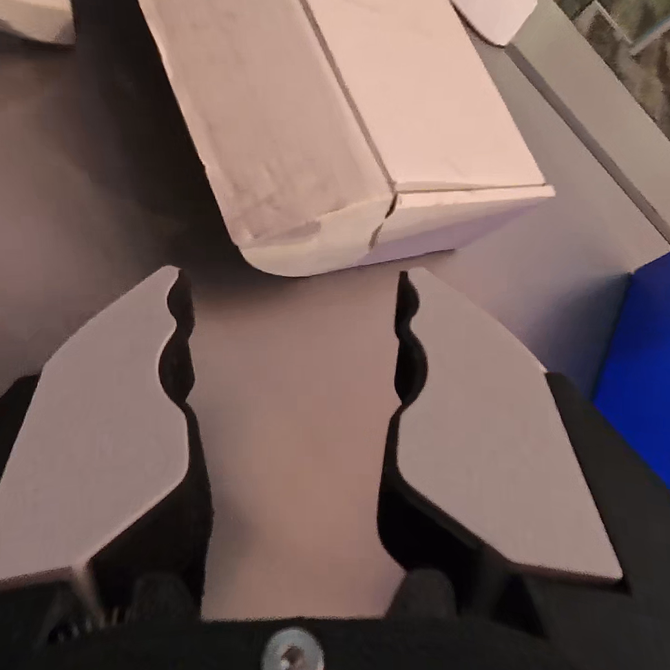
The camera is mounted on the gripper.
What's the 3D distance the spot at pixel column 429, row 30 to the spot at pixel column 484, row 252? approximately 11.5 centimetres
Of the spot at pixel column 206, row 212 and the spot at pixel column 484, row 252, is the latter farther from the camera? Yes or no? yes
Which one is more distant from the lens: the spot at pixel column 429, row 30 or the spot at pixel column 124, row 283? the spot at pixel column 429, row 30
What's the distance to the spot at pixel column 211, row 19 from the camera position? approximately 15.2 centimetres
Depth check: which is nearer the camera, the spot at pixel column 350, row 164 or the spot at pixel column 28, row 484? the spot at pixel column 28, row 484
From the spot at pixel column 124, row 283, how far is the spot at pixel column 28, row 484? approximately 9.8 centimetres
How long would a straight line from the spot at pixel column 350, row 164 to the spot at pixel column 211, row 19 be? approximately 6.4 centimetres
